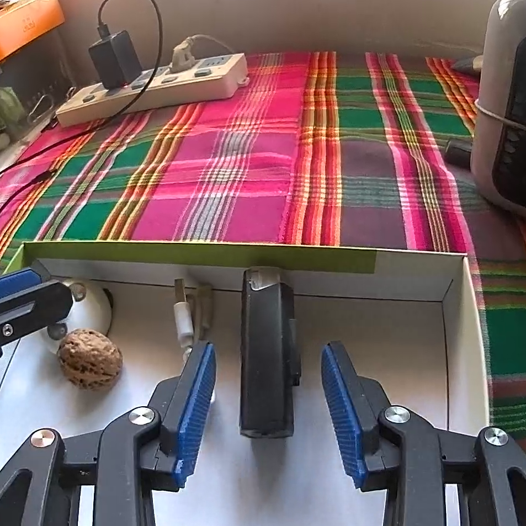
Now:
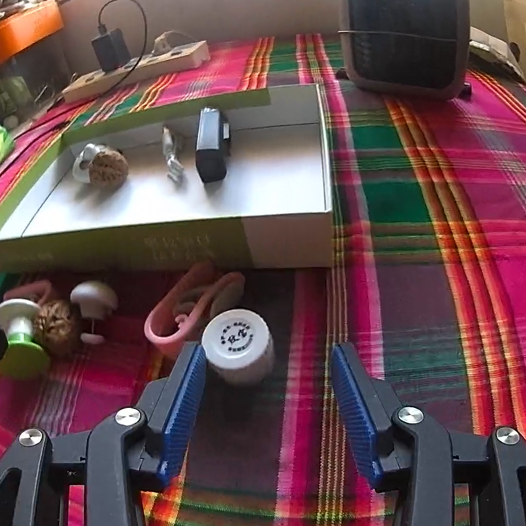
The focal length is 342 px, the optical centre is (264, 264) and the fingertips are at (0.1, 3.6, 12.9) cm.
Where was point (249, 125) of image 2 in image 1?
[332, 292]
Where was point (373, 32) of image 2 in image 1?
out of view
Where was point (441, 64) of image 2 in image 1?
out of view
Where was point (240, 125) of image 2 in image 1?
[314, 290]
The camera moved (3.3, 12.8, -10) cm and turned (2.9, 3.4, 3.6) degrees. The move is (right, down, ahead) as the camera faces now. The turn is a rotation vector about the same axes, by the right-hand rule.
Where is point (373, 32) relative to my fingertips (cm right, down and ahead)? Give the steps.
Match in image 1: out of view, so can't triangulate
Depth ≈ 22.7 cm
Right of the camera ≈ 9.2 cm
Down from the camera ≈ -19.5 cm
From the fingertips = (right, down, depth) − fingertips = (9.2, -19.5, 22.7) − (0.1, 3.6, 12.9) = (9.1, -23.1, 9.8) cm
Between the fingers? no
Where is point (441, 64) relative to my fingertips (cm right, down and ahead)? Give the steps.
Match in image 1: out of view, so can't triangulate
Depth ≈ 22.2 cm
Right of the camera ≈ 15.0 cm
Down from the camera ≈ -16.8 cm
From the fingertips = (right, down, depth) − fingertips = (15.0, -16.8, 22.2) − (0.1, 3.6, 12.9) = (14.9, -20.4, 9.3) cm
Between the fingers? no
